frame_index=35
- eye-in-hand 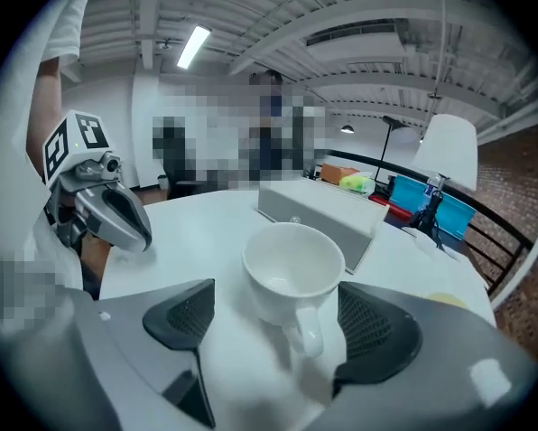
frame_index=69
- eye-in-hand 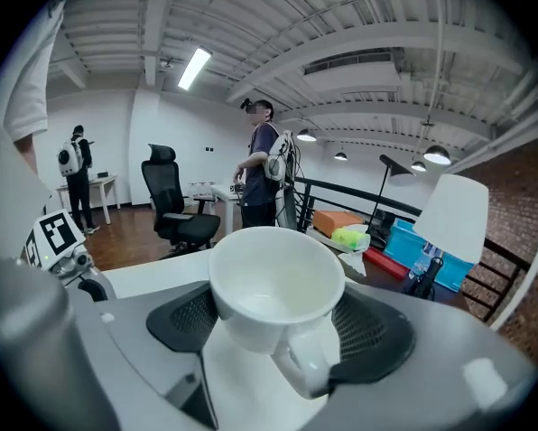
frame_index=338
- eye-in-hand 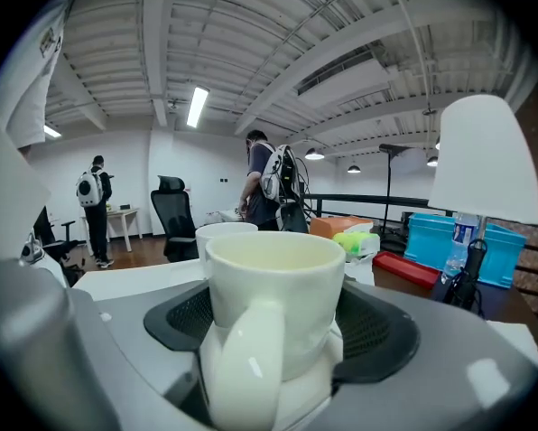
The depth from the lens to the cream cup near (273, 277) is 1.9 in.
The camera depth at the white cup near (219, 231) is 7.6 in.
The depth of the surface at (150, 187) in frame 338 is 104.2 in.
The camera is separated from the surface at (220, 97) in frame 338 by 92.5 in.
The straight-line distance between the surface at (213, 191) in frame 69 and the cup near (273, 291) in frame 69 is 61.3 in.
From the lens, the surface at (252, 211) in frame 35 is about 13.1 in away.
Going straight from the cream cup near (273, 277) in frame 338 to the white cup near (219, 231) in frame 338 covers 6.4 in.
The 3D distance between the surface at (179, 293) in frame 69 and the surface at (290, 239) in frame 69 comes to 3.1 in.
